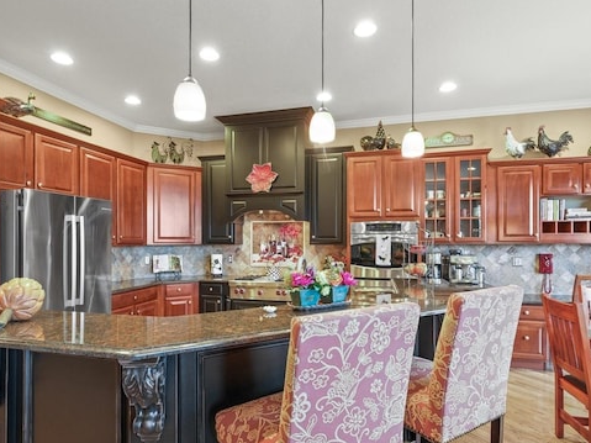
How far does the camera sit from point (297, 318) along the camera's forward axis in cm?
106

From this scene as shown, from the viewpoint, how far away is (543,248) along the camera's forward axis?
172 inches

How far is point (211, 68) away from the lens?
3341 millimetres

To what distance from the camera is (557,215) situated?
13.5 ft

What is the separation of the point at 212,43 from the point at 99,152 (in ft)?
6.04

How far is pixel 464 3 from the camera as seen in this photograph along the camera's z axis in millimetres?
2494

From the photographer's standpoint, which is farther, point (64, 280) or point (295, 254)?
point (295, 254)

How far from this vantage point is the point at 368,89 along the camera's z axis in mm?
3862

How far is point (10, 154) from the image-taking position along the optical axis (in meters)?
2.91

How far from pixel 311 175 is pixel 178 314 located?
2328 mm

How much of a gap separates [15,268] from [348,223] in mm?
3249

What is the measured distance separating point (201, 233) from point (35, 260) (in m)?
2.31

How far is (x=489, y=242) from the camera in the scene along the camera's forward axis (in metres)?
4.21

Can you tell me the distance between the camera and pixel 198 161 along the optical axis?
209 inches

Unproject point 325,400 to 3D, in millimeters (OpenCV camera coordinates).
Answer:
(90, 551, 1125)

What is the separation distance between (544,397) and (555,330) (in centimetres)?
121

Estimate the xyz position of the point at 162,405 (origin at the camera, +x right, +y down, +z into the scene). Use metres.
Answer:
(-0.49, 0.68, 1.32)

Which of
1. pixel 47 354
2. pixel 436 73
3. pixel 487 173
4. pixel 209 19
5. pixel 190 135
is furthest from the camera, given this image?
pixel 190 135

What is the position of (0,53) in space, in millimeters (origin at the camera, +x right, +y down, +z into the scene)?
(-2451, -1391, 3022)

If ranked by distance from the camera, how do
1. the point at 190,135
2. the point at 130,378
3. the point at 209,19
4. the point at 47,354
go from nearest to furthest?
the point at 130,378
the point at 47,354
the point at 209,19
the point at 190,135

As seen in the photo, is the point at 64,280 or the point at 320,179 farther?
the point at 320,179

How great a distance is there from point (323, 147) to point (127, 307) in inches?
114

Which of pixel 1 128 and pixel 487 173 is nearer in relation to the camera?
pixel 1 128
